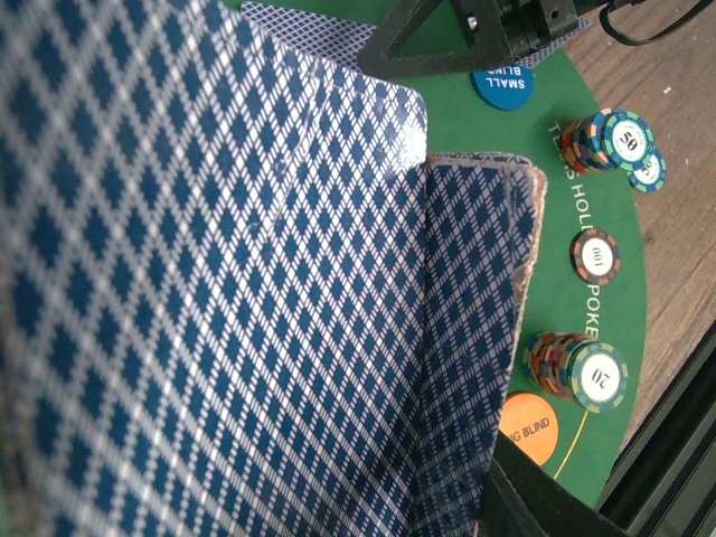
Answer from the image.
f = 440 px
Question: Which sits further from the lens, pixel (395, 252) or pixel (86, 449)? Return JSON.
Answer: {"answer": "pixel (395, 252)"}

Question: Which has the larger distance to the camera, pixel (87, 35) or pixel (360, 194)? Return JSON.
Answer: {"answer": "pixel (360, 194)"}

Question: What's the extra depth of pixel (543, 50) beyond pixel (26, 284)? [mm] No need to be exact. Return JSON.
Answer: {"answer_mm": 267}

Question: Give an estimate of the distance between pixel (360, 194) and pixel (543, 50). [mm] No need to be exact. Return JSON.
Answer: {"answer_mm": 310}

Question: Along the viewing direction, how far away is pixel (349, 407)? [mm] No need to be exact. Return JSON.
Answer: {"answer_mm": 64}

